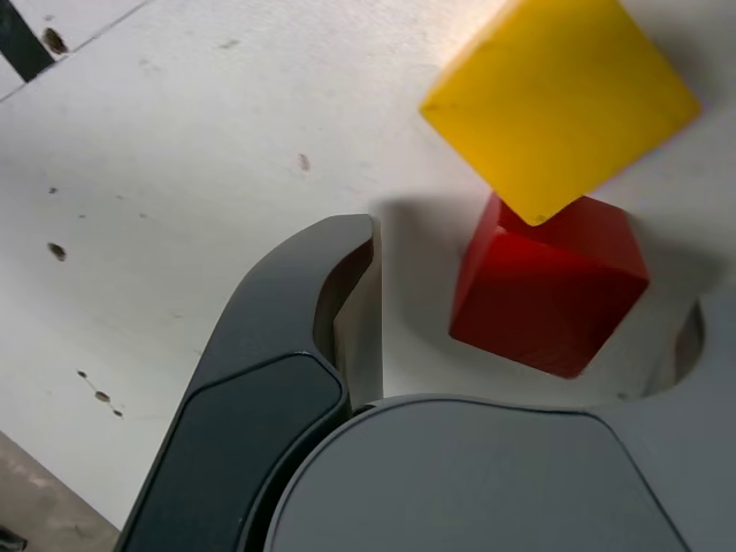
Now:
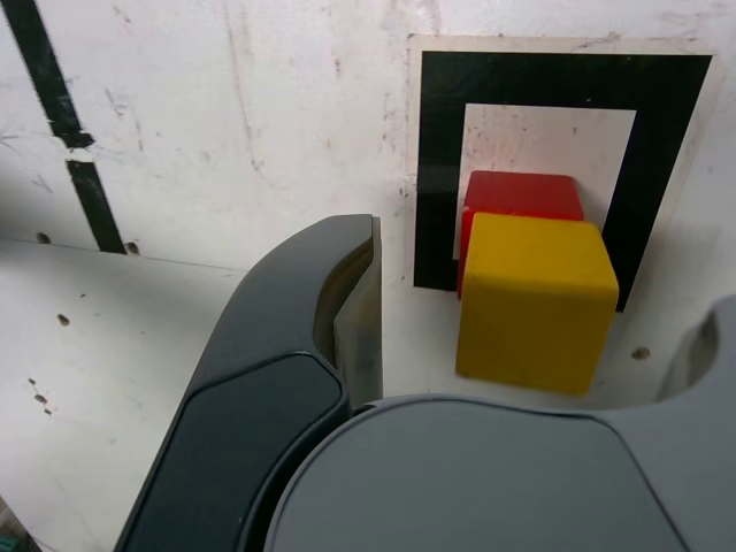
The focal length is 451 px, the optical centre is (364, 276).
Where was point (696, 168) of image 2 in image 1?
out of view
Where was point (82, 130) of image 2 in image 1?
out of view
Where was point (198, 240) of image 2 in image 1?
out of view
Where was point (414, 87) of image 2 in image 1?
out of view
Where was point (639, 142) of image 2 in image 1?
out of view
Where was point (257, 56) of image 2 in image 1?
out of view
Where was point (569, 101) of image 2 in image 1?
out of view
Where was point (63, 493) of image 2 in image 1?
hidden
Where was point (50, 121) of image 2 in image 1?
out of view
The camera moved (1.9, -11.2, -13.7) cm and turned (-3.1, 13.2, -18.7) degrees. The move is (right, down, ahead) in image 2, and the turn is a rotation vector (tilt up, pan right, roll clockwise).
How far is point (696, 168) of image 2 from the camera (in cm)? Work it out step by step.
Match in image 1: out of view, so can't triangulate
Estimated depth ≈ 16.5 cm
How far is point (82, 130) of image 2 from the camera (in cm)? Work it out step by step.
Match in image 1: out of view, so can't triangulate
Estimated depth ≈ 22.5 cm
